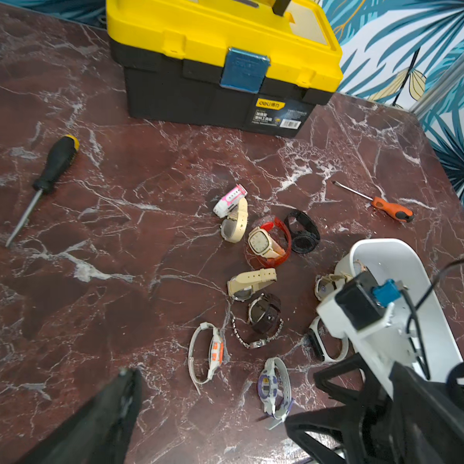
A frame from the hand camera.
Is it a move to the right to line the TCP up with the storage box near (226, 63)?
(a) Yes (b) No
(b)
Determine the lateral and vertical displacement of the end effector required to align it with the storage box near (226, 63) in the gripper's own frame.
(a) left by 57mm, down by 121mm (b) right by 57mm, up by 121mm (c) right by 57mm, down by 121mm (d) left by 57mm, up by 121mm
(d)
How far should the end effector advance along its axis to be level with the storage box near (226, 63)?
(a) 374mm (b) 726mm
(a)
